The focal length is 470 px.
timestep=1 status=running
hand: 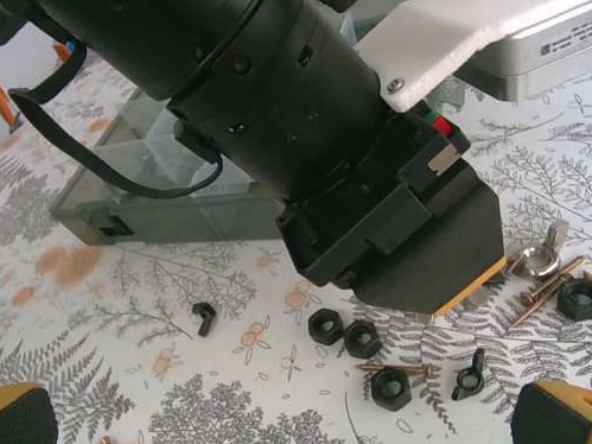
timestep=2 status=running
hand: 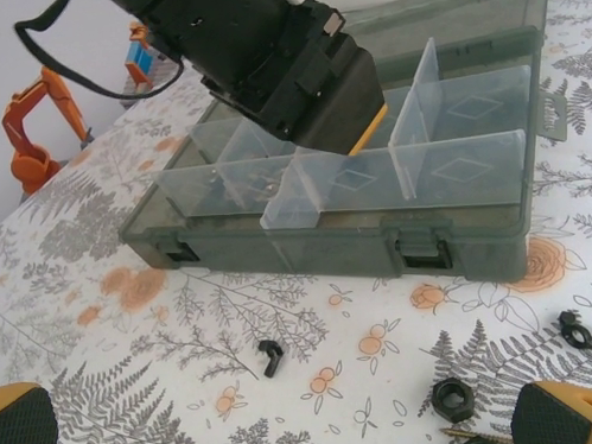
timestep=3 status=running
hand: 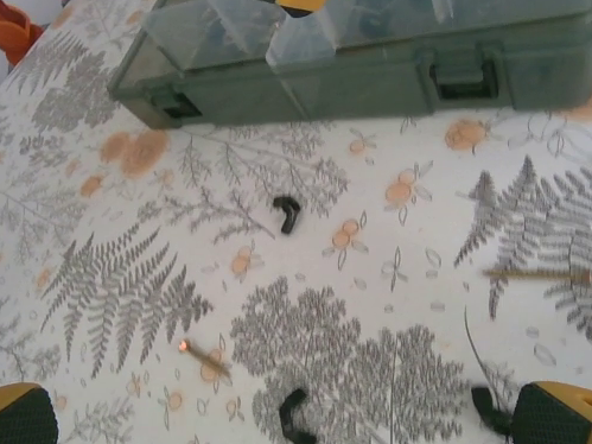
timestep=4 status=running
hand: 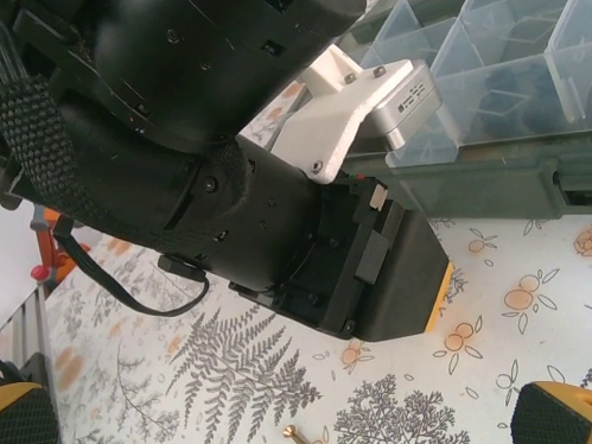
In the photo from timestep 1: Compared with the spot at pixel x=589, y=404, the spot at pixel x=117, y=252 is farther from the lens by 30.5 cm.
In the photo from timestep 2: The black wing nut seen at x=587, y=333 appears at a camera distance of 21.7 cm.
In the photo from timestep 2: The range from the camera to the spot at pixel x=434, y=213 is 31.6 cm.
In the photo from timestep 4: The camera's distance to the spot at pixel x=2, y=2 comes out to 11.4 cm.
